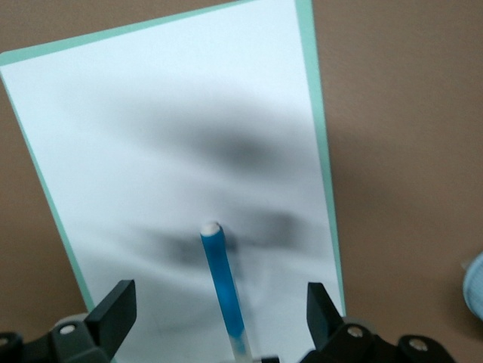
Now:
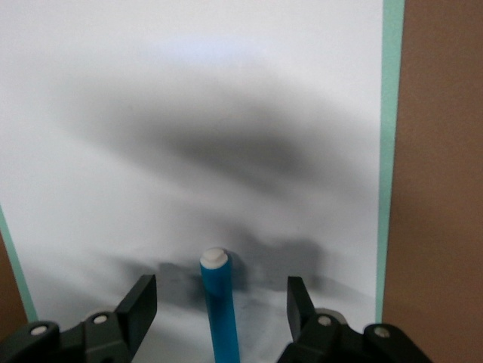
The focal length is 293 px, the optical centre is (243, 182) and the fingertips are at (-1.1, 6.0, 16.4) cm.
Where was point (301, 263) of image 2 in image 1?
[276, 228]
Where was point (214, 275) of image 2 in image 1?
[211, 242]
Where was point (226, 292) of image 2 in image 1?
[222, 257]
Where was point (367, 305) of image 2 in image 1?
[327, 257]
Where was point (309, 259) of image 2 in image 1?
[282, 225]
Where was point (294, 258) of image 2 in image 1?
[271, 224]
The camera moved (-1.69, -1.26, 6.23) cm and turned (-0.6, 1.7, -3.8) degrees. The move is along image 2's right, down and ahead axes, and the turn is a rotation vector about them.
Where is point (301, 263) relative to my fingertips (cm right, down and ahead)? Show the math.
Same point in image 1: (276, 228)
Lens distortion: small
With the camera's turn undone = (276, 228) rotated by (0.6, -1.7, 3.8) degrees = (264, 227)
Parallax in x = 264 - 301 = -37 px
Pixels from centre = 264 - 243 = 21 px
Depth = (focal length * move right - pixels from centre * move ahead) / parallax = (293 * (-1.69) - 21 * 6.23) / (-37) = (-495.17 - 130.83) / (-37) = -626 / (-37) = 16.9 cm
Right of the camera = (x - centre x) * depth / focal length = (301 - 243) * 16.9 / 293 = 3.3 cm
Down from the camera = (y - centre y) * depth / focal length = (263 - 182) * 16.9 / 293 = 4.7 cm
Offset = (right, down, depth) - fingertips = (3.3, 4.7, 16.9) - (-1.1, 6.0, 16.4) = (4.4, -1.3, 0.5) cm
Would the fingertips close on that exact spot? maybe
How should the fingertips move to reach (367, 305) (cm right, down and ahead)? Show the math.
Same point in image 1: (327, 257)
Lens distortion: small
With the camera's turn undone = (327, 257) rotated by (0.6, -1.7, 3.8) degrees = (312, 258)
Parallax in x = 312 - 367 = -55 px
Pixels from centre = 312 - 243 = 69 px
Depth = (focal length * move right - pixels from centre * move ahead) / parallax = (293 * (-1.69) - 69 * 6.23) / (-55) = (-495.17 - 429.87) / (-55) = -925.04 / (-55) = 16.8 cm
Right of the camera = (x - centre x) * depth / focal length = (367 - 243) * 16.8 / 293 = 7.1 cm
Down from the camera = (y - centre y) * depth / focal length = (305 - 182) * 16.8 / 293 = 7.1 cm
Offset = (right, down, depth) - fingertips = (7.1, 7.1, 16.8) - (-1.1, 6.0, 16.4) = (8.2, 1.1, 0.4) cm
Would the fingertips close on that exact spot? no
